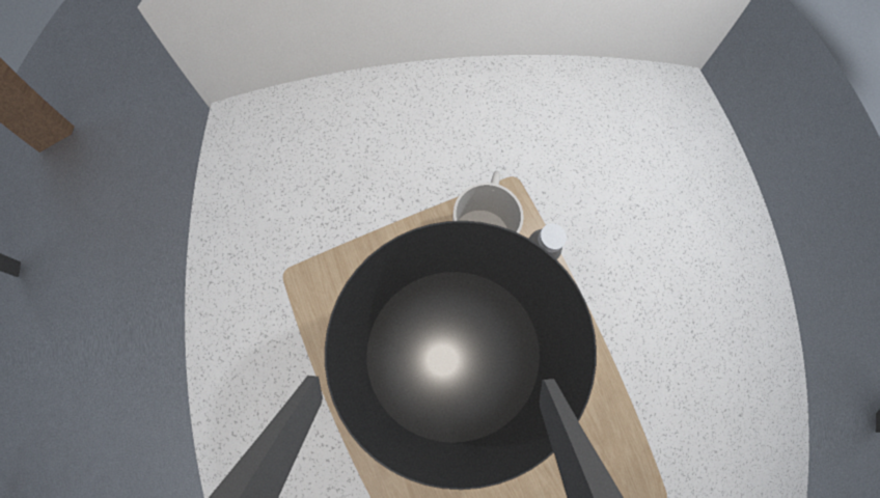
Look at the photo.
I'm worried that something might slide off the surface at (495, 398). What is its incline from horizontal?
About 0 deg.
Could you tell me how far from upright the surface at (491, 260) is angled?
About 1 deg.
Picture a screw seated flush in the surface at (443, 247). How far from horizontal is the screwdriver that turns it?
About 1 deg.
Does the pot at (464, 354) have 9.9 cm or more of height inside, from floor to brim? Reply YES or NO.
YES.
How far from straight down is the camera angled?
About 18 deg.
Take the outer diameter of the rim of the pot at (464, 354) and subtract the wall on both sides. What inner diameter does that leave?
About 23.3 cm.
